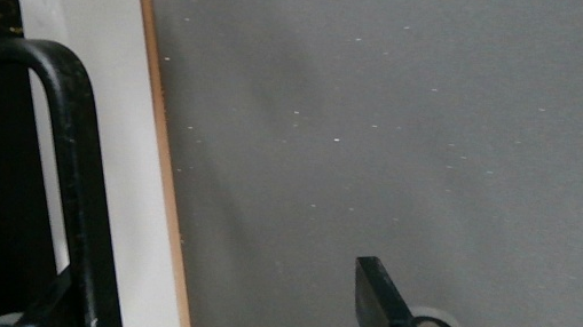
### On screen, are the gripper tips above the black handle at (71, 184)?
no

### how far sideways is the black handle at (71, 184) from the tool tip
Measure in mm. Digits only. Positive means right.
-38

